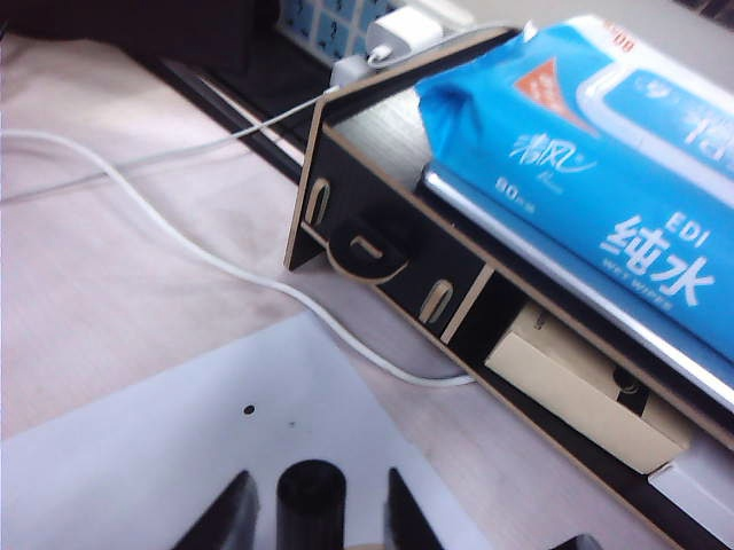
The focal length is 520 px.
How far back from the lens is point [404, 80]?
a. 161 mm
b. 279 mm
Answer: b. 279 mm
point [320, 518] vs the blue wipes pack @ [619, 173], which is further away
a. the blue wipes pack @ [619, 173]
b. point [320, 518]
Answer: a. the blue wipes pack @ [619, 173]
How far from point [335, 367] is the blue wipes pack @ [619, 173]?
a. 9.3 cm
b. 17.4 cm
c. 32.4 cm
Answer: b. 17.4 cm
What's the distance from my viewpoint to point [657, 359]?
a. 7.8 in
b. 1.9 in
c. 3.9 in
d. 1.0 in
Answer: a. 7.8 in
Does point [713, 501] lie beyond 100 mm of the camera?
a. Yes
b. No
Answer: a. Yes
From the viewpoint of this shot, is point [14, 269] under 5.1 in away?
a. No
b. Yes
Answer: a. No
